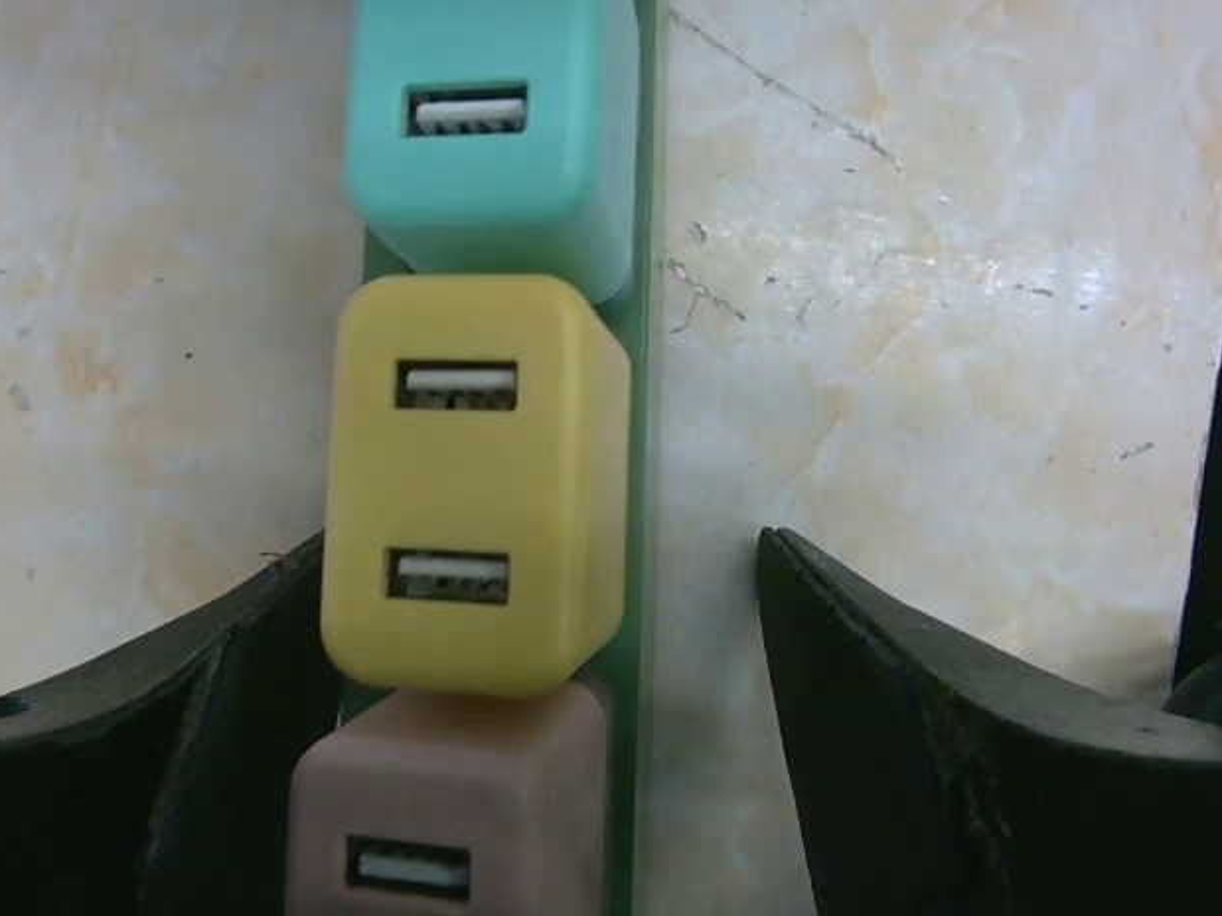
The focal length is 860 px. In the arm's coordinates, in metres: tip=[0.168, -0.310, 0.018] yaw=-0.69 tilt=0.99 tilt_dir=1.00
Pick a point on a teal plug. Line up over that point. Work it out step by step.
Teal plug: pixel (492, 48)
Spot straight below the gripper: (556, 552)
Gap right in the image ≈ 0.006 m (measured in the arm's xy plane; from this camera angle, the point appears left of the landing spot)
Gap up in the image ≈ 0.051 m
Image right, in the arm's axes = (cos(yaw), sin(yaw)) = (cos(-0.69), sin(-0.69)) = (0.771, -0.637)
Image up, in the arm's axes = (-sin(yaw), cos(yaw)) = (0.637, 0.771)
Move = gap right × image right + gap up × image up = 0.006 × (0.771, -0.637) + 0.051 × (0.637, 0.771) = (0.037, 0.035) m
Goal = tip + move = (0.168, -0.310) + (0.037, 0.035) = (0.205, -0.275) m
Distance to move = √(0.037² + 0.035²) = 0.051 m
Lined up before the move (within 0.02 m)? 0.051 ≥ 0.02, so no
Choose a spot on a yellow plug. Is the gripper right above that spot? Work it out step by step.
Yellow plug: pixel (482, 372)
Spot straight below the gripper: (556, 552)
Gap right in the image ≈ 0.005 m (measured in the arm's xy plane; from this camera angle, the point appears left of the landing spot)
Gap up in the image ≈ 0.019 m
Image right, in the arm's axes = (cos(yaw), sin(yaw)) = (cos(-0.69), sin(-0.69)) = (0.771, -0.637)
Image up, in the arm's axes = (-sin(yaw), cos(yaw)) = (0.637, 0.771)
Move = gap right × image right + gap up × image up = 0.005 × (0.771, -0.637) + 0.019 × (0.637, 0.771) = (0.016, 0.011) m
Goal = tip + move = (0.168, -0.310) + (0.016, 0.011) = (0.184, -0.299) m
Distance to move = √(0.016² + 0.011²) = 0.019 m
Lined up (within 0.02 m)? 0.019 < 0.02, so yes
